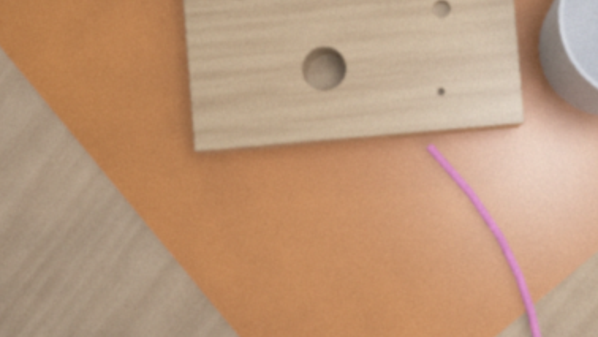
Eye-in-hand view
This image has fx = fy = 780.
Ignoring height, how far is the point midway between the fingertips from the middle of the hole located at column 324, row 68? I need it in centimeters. Approx. 10.1cm.
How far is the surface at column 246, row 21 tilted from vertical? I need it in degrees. Approx. 90°.
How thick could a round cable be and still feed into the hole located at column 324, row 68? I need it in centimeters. Approx. 2.3cm.
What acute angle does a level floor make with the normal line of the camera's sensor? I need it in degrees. Approx. 82°.
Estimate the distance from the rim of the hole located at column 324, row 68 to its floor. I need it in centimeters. Approx. 2.1cm.
